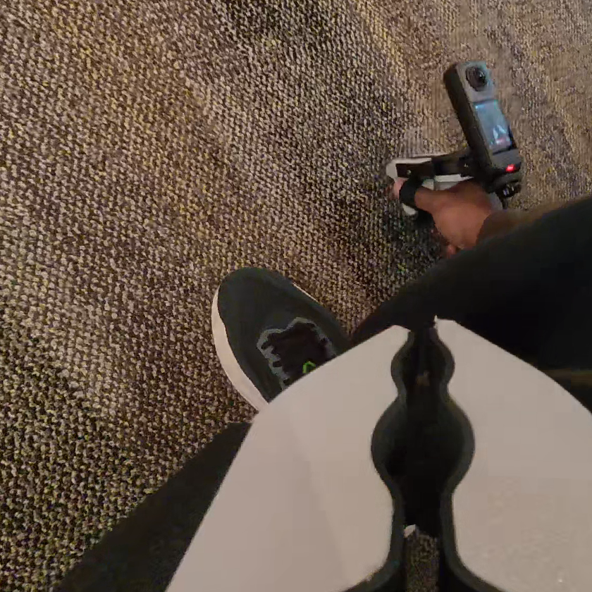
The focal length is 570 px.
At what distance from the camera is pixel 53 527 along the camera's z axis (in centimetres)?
51.5

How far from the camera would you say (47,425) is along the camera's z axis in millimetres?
536

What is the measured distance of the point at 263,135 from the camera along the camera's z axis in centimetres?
67.6

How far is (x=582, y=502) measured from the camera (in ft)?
0.23

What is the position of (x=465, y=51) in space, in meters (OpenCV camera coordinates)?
(0.247, -0.338, 0.814)

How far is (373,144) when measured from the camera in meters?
0.72

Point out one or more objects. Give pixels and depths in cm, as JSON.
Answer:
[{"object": "white sole", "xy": [226, 350], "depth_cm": 58.4}]

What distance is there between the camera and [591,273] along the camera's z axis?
0.23 meters

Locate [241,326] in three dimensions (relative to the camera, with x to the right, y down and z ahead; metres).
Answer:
(-0.045, 0.035, 0.588)

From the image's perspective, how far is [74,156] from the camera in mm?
607

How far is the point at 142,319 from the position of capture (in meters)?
0.58
